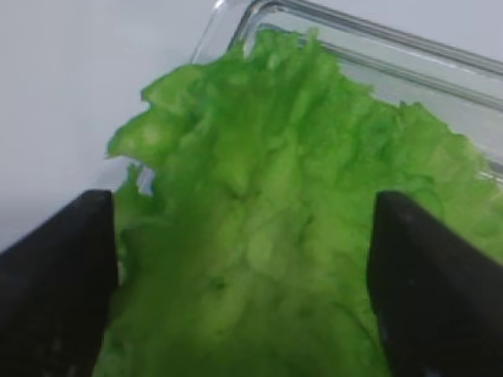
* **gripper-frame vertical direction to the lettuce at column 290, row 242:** down
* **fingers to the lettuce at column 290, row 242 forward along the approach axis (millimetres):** 38
